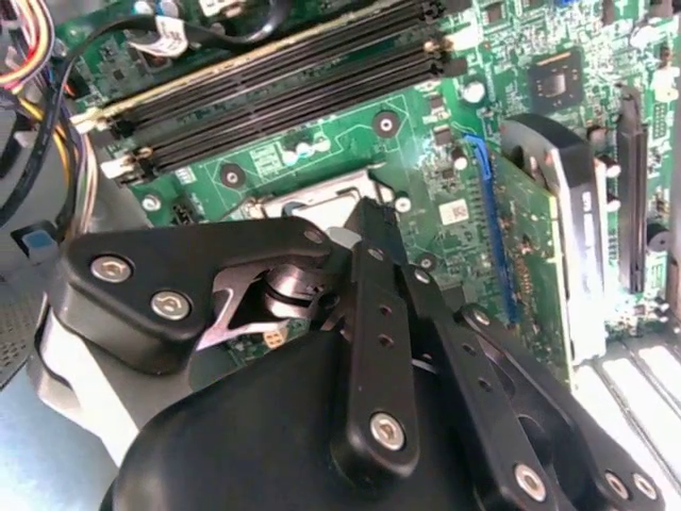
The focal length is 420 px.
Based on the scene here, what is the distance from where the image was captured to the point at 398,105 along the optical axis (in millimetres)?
182

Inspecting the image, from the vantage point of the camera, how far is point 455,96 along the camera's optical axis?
179 mm

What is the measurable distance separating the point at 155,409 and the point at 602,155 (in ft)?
0.666

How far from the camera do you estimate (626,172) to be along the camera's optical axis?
0.606 feet

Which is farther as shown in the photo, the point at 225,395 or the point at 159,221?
the point at 159,221

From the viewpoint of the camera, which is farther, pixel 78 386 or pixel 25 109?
pixel 25 109

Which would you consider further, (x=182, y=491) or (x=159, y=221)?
(x=159, y=221)

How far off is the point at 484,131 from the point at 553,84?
0.106 ft

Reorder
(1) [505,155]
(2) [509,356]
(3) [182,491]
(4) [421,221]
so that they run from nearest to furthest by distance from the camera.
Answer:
(3) [182,491] → (2) [509,356] → (1) [505,155] → (4) [421,221]

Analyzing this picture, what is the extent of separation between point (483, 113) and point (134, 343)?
0.547 ft

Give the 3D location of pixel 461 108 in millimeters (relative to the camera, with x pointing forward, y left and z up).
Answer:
(181, -53, 63)

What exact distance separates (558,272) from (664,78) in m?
0.106

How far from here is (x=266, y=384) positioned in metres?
0.070

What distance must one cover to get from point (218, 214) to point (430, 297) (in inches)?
5.14

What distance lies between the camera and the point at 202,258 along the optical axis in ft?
0.289

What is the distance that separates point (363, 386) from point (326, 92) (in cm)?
13.8

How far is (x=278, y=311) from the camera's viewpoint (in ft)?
0.369

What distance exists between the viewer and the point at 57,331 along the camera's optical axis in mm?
73

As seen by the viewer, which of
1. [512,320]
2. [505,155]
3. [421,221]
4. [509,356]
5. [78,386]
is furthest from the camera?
[512,320]

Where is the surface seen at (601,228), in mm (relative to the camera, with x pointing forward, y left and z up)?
(133, -84, 8)

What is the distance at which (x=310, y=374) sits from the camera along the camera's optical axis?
7.7 cm

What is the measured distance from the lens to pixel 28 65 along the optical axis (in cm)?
14.7

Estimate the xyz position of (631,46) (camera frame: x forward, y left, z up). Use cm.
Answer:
(16.7, -11.7, 8.3)
